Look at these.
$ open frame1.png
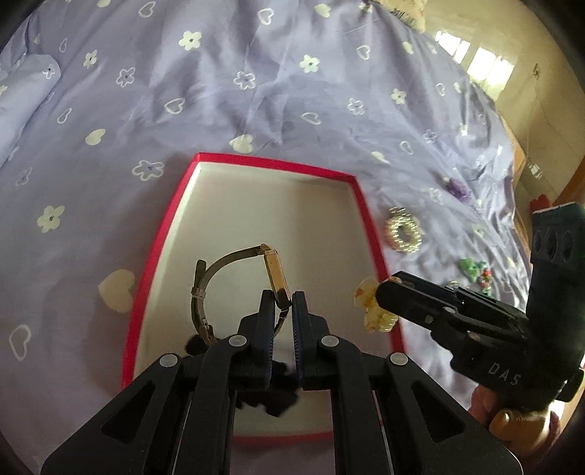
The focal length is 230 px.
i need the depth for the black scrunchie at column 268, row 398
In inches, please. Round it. roughly 5 in
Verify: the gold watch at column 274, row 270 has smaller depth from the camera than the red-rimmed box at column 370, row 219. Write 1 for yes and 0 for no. 1
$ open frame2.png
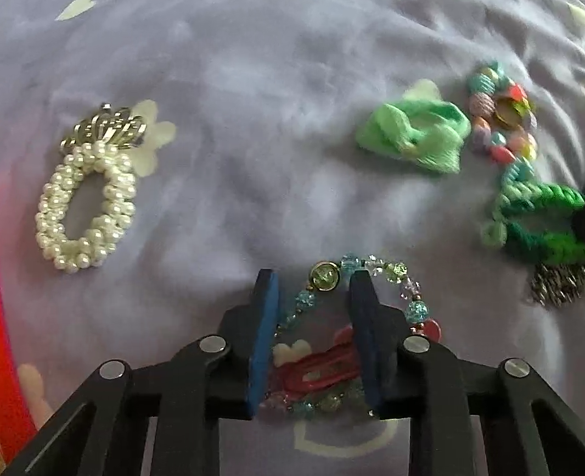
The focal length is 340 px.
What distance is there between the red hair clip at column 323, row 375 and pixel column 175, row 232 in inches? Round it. roughly 3 in
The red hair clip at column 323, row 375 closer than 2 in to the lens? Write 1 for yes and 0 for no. 0
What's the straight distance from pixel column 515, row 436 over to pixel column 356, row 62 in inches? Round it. roughly 7 in
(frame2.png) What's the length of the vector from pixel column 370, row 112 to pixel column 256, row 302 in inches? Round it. roughly 4 in
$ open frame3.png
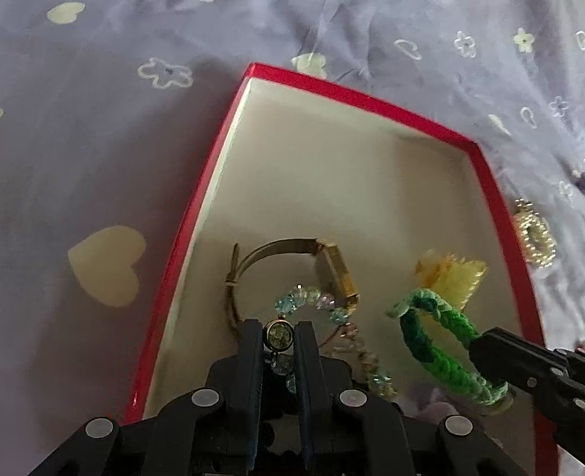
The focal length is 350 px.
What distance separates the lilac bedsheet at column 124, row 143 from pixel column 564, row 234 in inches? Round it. roughly 17 in
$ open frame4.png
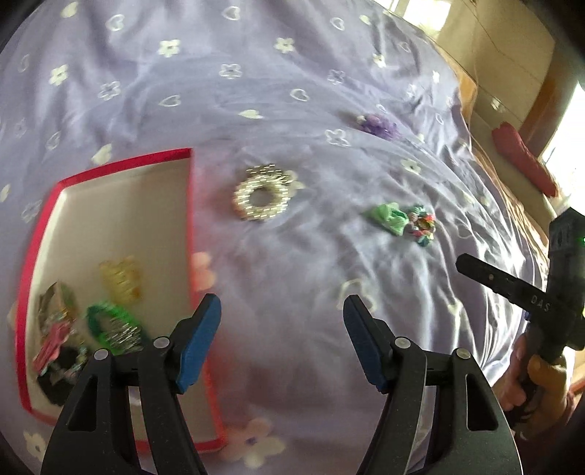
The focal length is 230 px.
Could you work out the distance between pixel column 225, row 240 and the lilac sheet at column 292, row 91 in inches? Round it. roughly 14 in
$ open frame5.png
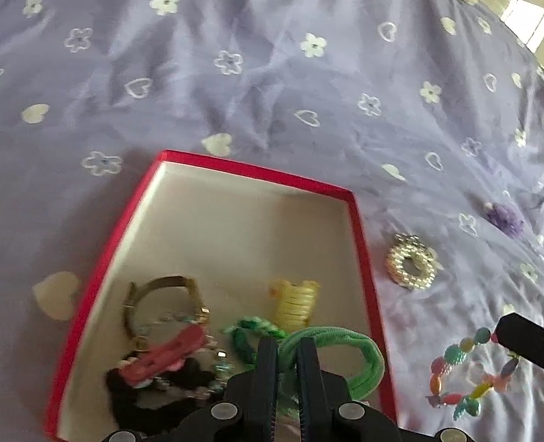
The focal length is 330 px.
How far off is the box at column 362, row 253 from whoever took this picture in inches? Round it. roughly 12 in
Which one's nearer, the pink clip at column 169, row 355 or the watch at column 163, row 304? the pink clip
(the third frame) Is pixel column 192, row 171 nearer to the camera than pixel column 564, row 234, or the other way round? pixel column 192, row 171
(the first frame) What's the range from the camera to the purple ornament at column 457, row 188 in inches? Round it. roughly 16 in
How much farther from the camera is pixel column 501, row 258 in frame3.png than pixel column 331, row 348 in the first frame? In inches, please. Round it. 6 in
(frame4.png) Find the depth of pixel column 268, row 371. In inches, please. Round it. roughly 6 in
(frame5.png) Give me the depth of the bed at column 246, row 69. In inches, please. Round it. roughly 18 in
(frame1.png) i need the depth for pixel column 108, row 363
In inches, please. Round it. roughly 5 in
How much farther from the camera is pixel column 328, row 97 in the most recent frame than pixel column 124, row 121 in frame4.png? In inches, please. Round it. 9 in
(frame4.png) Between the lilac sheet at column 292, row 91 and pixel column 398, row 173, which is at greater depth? the lilac sheet at column 292, row 91
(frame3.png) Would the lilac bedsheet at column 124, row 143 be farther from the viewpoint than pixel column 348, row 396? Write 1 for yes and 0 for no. 1
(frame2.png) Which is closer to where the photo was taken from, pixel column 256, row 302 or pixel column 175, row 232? pixel column 256, row 302
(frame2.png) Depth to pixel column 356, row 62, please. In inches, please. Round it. roughly 6 in
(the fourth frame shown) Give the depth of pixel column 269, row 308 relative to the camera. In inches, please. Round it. roughly 7 in
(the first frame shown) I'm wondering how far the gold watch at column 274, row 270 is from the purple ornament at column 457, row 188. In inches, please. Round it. roughly 20 in
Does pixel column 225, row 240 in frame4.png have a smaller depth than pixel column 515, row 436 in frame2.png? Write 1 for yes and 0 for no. 0
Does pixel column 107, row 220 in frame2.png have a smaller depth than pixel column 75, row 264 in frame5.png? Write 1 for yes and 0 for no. 1
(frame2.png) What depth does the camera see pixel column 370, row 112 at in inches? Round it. roughly 6 in
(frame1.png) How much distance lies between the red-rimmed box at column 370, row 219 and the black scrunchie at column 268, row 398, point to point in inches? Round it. roughly 8 in
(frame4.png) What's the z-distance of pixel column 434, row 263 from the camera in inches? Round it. roughly 9 in
